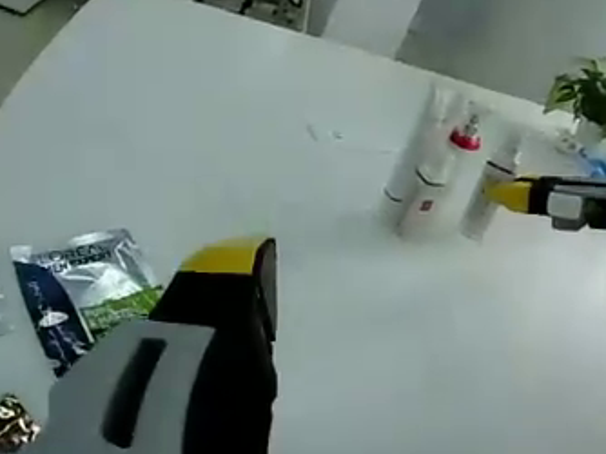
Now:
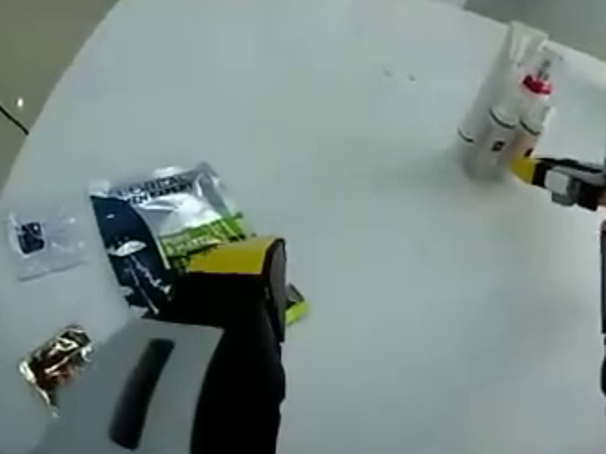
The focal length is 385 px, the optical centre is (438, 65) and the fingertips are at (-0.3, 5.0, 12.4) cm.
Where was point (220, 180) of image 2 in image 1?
[138, 248]
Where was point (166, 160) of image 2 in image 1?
[85, 228]
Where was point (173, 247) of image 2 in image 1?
[95, 320]
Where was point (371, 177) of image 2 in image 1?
[295, 242]
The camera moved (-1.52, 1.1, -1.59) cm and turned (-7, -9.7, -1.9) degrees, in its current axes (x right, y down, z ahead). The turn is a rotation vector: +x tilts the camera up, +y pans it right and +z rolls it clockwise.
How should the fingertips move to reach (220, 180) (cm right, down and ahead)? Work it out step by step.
In image 1: (138, 248)
Lens distortion: too large to triangulate
Depth by eye ≈ 27.1 cm
Right of the camera ≈ -18.0 cm
Down from the camera ≈ 9.6 cm
Offset = (right, down, depth) − fingertips = (-18.0, 9.6, 27.1) − (-0.3, 5.0, 12.4) = (-17.7, 4.6, 14.7) cm
Between the fingers? no
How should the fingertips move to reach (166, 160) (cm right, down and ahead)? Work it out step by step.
In image 1: (85, 228)
Lens distortion: too large to triangulate
Depth by eye ≈ 25.7 cm
Right of the camera ≈ -22.9 cm
Down from the camera ≈ 8.0 cm
Offset = (right, down, depth) − fingertips = (-22.9, 8.0, 25.7) − (-0.3, 5.0, 12.4) = (-22.6, 3.0, 13.3) cm
Between the fingers? no
